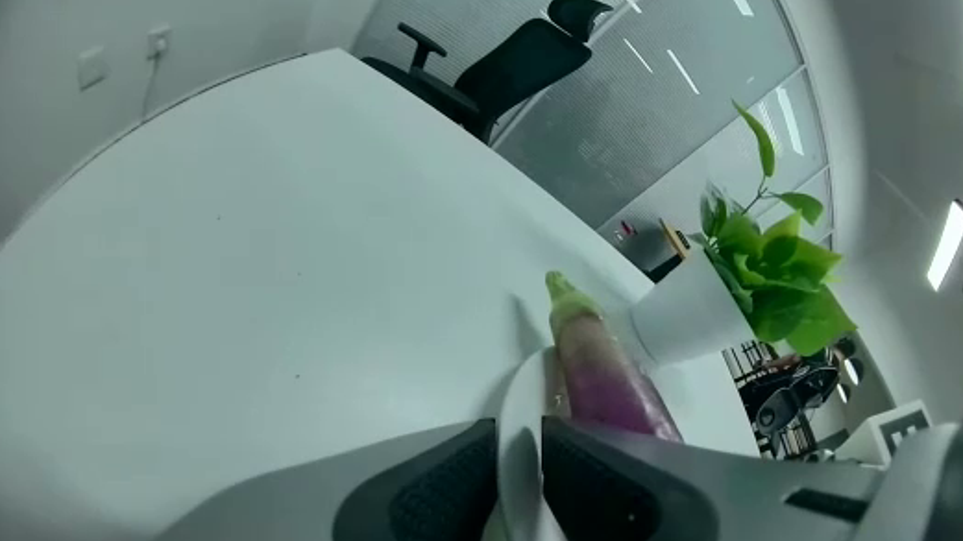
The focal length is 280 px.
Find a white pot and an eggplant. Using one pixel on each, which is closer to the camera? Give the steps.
White pot: pixel (690, 316), depth ≈ 22.9 cm
Eggplant: pixel (609, 390), depth ≈ 11.4 cm
Comparison: 11.4 < 22.9
Closer to the camera: eggplant
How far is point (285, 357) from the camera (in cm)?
7.3
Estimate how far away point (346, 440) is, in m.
0.07
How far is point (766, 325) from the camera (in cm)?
19.9
